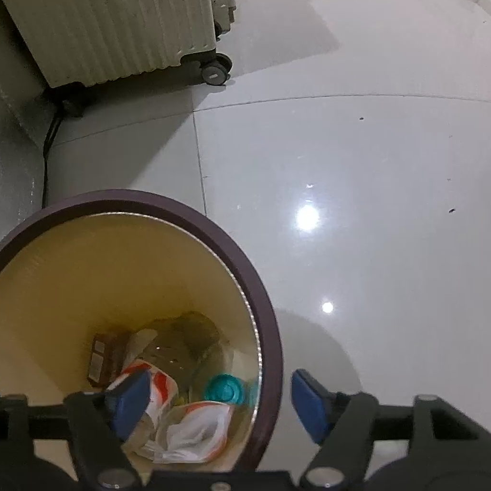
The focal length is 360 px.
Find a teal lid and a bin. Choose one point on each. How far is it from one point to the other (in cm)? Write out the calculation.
Teal lid: pixel (224, 389), depth ~ 42.1 cm
Bin: pixel (97, 261), depth ~ 29.6 cm
Gap in the image plane ~ 18.3 cm
Depth gap = 42.1 - 29.6 = 12.5 cm
Distance = sqrt(gap in the image plane**2 + depth gap**2) = sqrt(18.3**2 + 12.5**2) = 22.2 cm
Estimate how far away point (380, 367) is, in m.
0.430
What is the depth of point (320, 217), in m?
0.508
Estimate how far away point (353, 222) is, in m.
0.501
